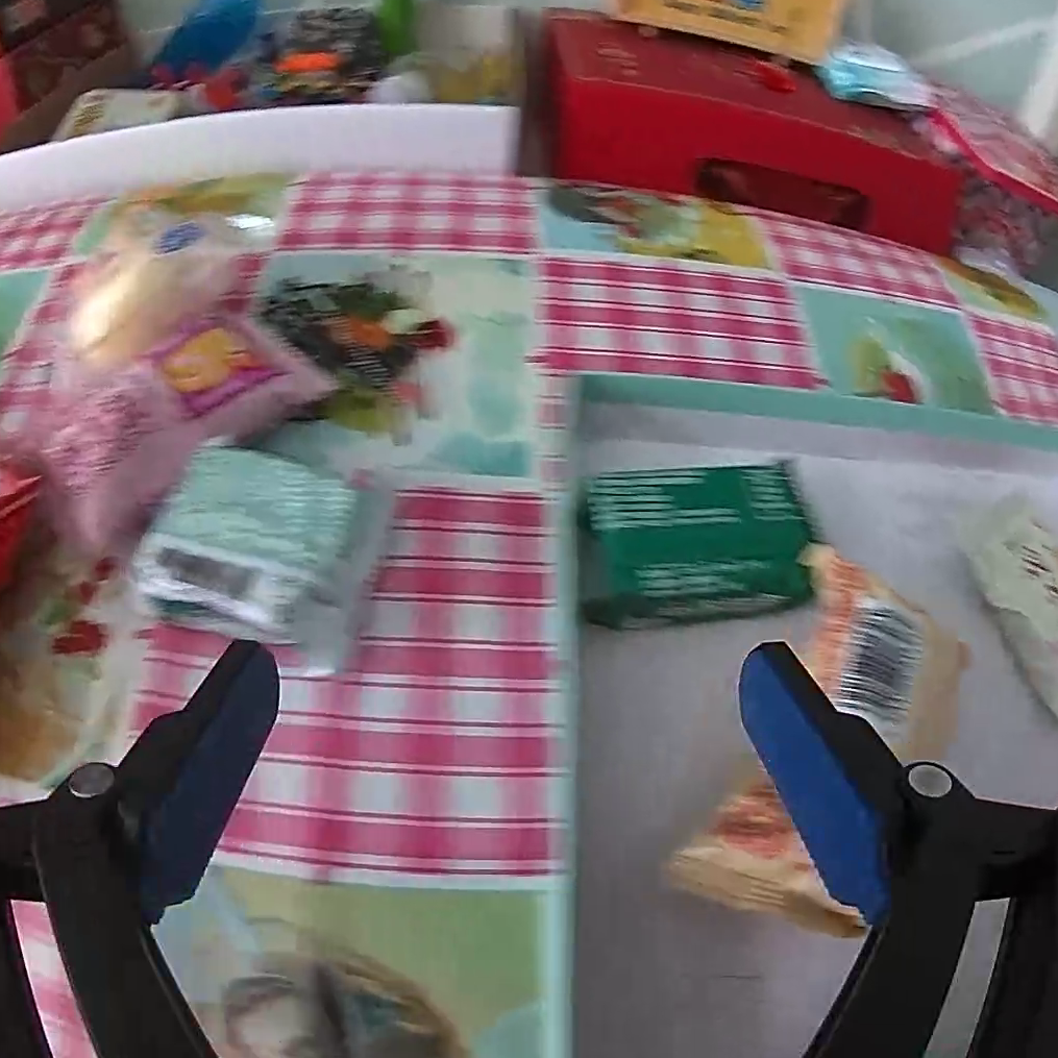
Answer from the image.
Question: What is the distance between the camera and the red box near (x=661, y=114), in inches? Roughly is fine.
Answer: roughly 14in

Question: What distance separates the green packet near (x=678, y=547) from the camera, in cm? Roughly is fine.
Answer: roughly 18cm

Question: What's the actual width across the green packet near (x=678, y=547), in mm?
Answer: roughly 46mm

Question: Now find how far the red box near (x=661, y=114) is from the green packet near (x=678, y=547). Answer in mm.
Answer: roughly 329mm

